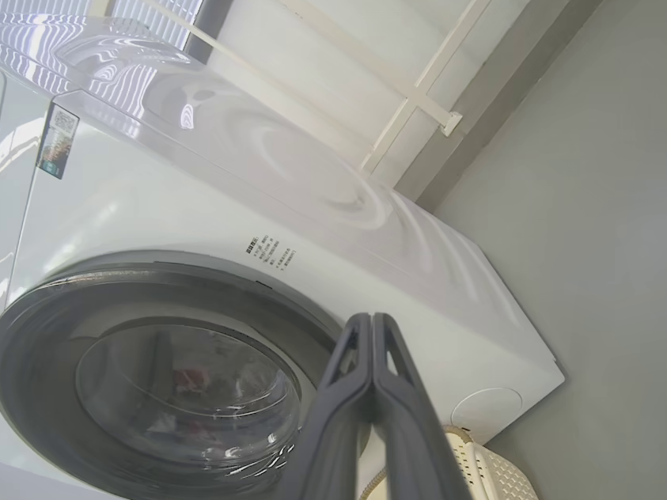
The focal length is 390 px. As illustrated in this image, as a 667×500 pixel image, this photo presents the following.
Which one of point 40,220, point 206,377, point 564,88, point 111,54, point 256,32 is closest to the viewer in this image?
point 40,220

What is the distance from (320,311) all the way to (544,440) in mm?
380

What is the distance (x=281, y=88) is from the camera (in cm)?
112.5

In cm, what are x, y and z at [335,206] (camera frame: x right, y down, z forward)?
(0.4, -5.8, 51.8)

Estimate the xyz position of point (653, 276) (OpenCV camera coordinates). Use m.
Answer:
(0.437, 0.036, 0.487)

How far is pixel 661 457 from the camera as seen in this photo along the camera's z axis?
1.240 ft

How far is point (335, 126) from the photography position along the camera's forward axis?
1.172 m

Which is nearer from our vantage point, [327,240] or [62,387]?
[327,240]

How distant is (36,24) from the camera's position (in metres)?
0.435

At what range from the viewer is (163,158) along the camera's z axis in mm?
369

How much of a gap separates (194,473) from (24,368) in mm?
284

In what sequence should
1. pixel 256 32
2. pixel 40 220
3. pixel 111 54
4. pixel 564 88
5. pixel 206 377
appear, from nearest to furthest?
pixel 40 220
pixel 111 54
pixel 206 377
pixel 564 88
pixel 256 32

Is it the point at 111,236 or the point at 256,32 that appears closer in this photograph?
the point at 111,236

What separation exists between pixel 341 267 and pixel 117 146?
0.789ft

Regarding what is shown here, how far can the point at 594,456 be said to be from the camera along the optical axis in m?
0.443

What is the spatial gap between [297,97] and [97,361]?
87.9 cm

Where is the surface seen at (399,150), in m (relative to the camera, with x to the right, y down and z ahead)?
(0.206, -0.309, 1.199)

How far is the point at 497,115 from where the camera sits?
1023 mm

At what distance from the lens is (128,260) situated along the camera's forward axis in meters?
0.399

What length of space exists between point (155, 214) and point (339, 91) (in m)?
0.866

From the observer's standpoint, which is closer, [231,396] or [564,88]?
[231,396]

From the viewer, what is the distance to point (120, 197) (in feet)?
1.257

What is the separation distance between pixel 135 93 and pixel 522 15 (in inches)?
43.04
